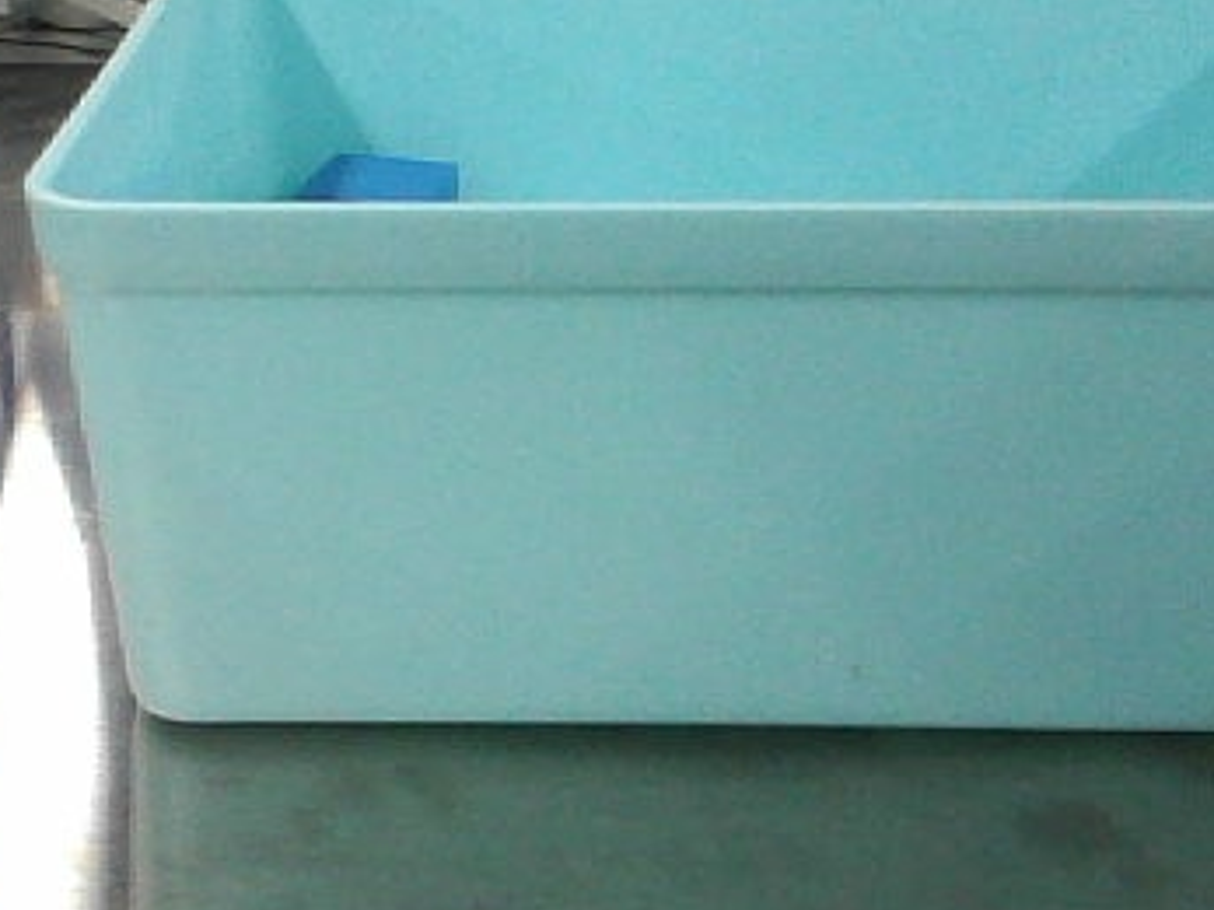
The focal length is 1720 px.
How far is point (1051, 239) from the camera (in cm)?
25.6
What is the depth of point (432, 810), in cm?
30.4
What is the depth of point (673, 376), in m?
0.270
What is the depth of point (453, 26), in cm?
48.2
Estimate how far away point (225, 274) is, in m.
0.260
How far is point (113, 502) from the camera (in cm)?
28.2
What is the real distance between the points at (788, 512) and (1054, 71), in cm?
25.4
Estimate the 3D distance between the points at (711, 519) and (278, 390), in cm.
7.3
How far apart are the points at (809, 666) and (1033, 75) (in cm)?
25.1
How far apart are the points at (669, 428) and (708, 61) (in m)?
0.230
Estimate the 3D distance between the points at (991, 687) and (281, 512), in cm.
12.5
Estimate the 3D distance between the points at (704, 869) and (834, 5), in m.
0.258
